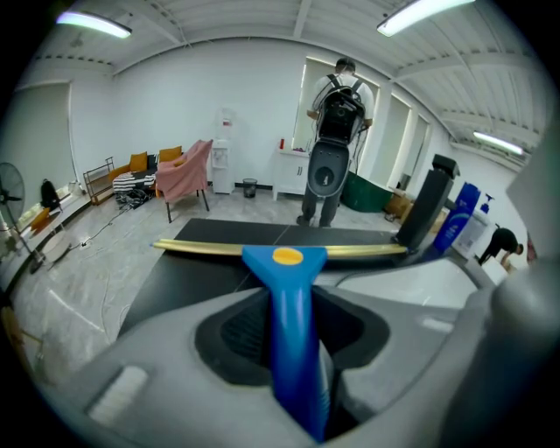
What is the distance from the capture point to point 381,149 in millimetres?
2244

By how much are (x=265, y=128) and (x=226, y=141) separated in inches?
26.94

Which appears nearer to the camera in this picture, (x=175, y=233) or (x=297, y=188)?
(x=175, y=233)

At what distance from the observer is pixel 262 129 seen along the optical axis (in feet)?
6.110

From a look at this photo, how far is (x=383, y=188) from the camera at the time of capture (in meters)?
2.041

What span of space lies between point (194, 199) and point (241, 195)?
28.43 inches

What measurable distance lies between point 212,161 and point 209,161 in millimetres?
262

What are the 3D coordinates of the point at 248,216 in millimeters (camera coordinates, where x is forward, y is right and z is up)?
(1592, -469, 70)

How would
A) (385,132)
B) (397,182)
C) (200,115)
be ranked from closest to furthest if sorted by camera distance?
(200,115) → (385,132) → (397,182)

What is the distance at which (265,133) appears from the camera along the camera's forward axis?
6.251 ft

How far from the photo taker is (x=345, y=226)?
1731 millimetres

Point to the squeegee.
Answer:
(290, 289)

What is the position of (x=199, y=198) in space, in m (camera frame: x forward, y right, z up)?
(1.794, -1.351, 0.370)

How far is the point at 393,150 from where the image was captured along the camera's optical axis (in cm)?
227.1

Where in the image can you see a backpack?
(337,132)

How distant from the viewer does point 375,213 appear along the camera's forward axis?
2305 millimetres

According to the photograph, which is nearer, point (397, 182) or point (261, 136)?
point (261, 136)

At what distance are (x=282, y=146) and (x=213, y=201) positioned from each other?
1.376 metres

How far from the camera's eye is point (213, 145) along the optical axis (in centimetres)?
159.8
